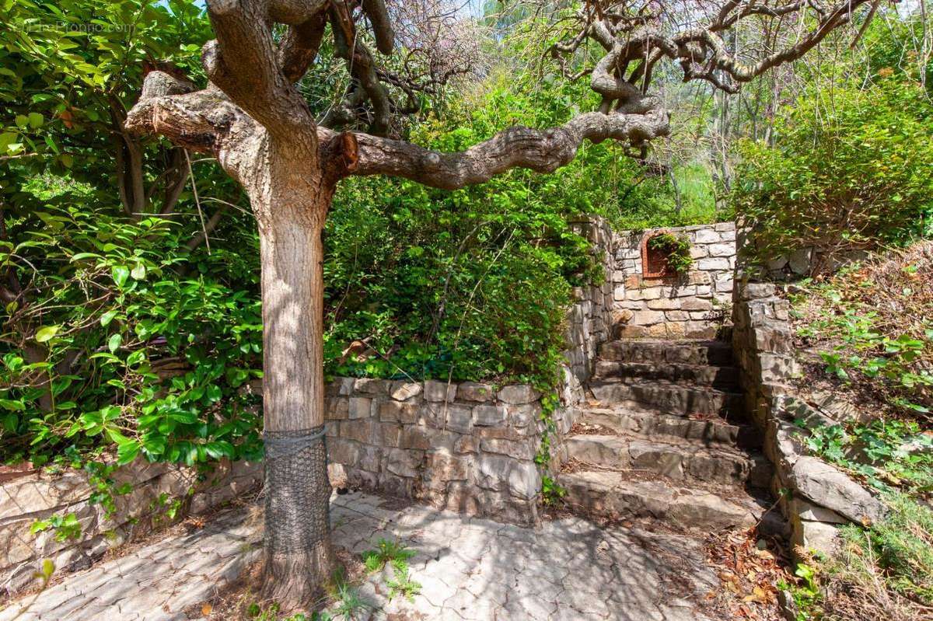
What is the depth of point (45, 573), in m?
2.156
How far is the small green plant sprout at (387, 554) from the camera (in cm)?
221.5
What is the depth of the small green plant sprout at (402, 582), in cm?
199.9
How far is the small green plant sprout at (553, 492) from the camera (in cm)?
282.4
